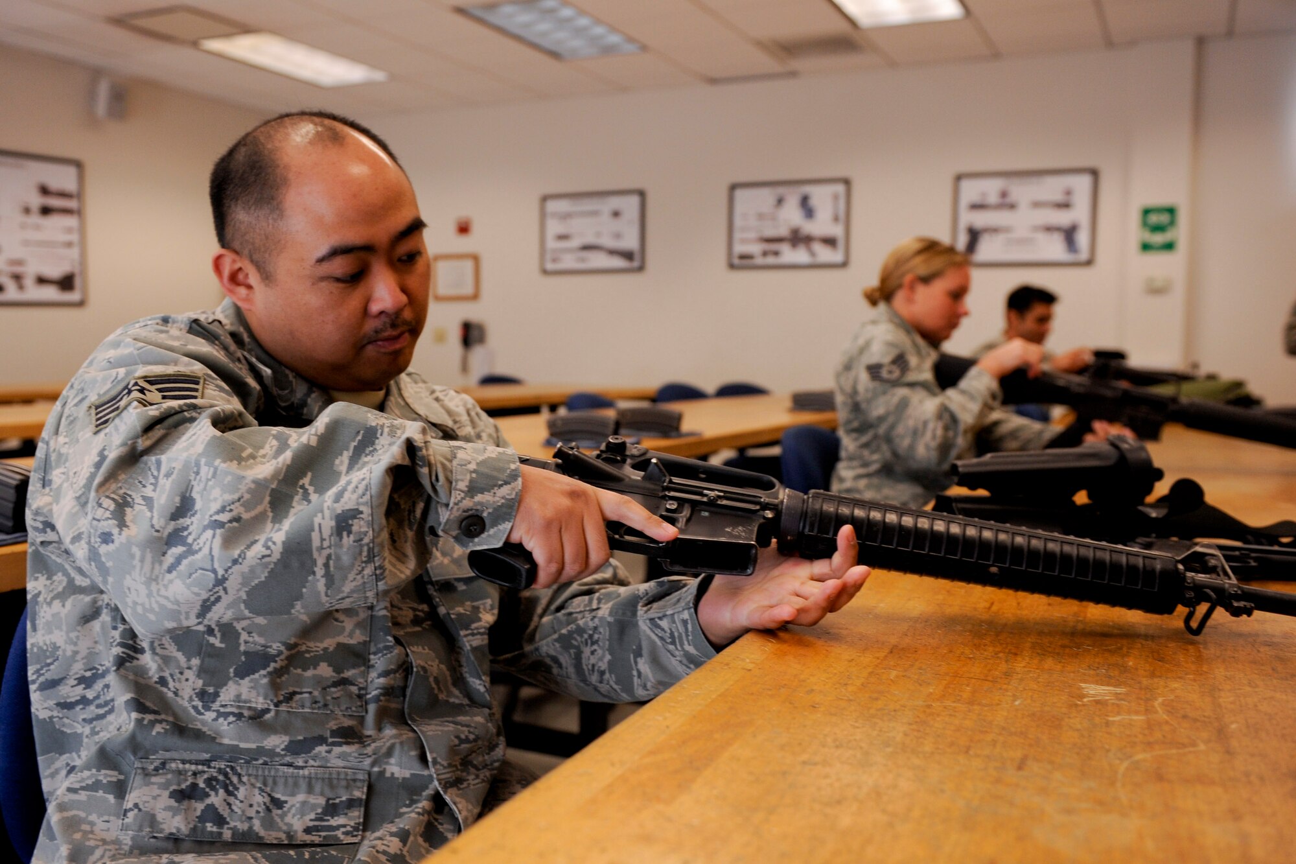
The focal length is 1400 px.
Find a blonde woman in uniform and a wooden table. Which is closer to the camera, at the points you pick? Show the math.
Blonde woman in uniform: pixel (910, 393), depth: about 305.9 cm
Wooden table: pixel (701, 419), depth: about 400.7 cm
Comparison: 305.9 < 400.7
Answer: blonde woman in uniform
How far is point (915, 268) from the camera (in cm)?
324.5
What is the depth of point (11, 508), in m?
1.934
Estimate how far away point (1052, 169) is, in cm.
601.1
